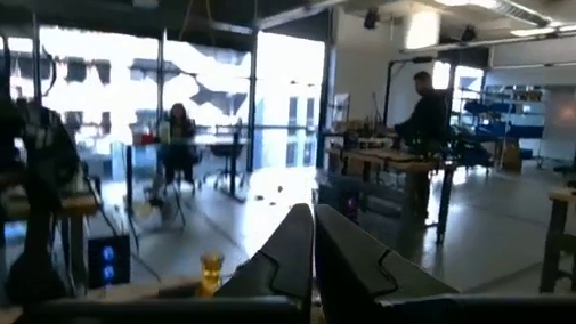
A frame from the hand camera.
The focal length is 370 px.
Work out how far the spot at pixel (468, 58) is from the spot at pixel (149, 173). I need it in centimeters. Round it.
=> 441 cm
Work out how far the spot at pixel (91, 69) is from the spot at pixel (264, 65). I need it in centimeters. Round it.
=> 202 cm
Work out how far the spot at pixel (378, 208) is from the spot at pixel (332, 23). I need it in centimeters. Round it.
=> 258 cm
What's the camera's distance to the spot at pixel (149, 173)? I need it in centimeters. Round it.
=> 402 cm
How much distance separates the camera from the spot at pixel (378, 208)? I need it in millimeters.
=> 3709 mm
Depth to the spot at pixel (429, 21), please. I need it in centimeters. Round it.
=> 501 cm
